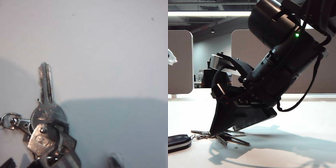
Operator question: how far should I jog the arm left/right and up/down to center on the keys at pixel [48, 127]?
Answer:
left: 1.1 cm; up: 0.5 cm
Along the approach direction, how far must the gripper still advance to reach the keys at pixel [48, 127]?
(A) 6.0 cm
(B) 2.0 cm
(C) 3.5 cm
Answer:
(B) 2.0 cm
